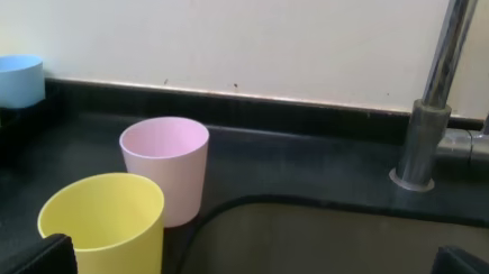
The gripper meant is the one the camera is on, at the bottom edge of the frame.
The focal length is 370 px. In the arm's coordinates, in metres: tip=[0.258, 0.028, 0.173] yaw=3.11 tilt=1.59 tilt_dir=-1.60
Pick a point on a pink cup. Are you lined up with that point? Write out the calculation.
Pink cup: pixel (165, 166)
Where the gripper would land if lowered straight down: below the image
Error right in the image ~ -0.073 m
Error up in the image ~ 0.175 m
Image right, in the arm's axes = (cos(yaw), sin(yaw)) = (cos(3.11), sin(3.11)) = (-1.000, 0.032)
Image up, in the arm's axes = (-sin(yaw), cos(yaw)) = (-0.032, -1.000)
Move = error right * image right + error up * image up = -0.073 * (-1.000, 0.032) + 0.175 * (-0.032, -1.000) = (0.067, -0.177) m
Target = tip + move = (0.258, 0.028) + (0.067, -0.177) = (0.325, -0.149) m
Distance to move = sqrt(0.067**2 + (-0.177)**2) = 0.189 m
Lined up (within 0.02 m)? 0.189 >= 0.02, so no
